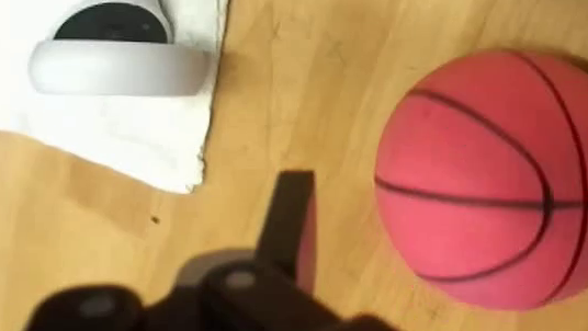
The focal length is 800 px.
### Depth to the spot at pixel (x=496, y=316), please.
Estimated at 444mm.

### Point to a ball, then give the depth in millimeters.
(x=509, y=179), 309mm

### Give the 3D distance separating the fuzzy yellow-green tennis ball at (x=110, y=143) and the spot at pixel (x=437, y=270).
This photo doesn't show any fuzzy yellow-green tennis ball.

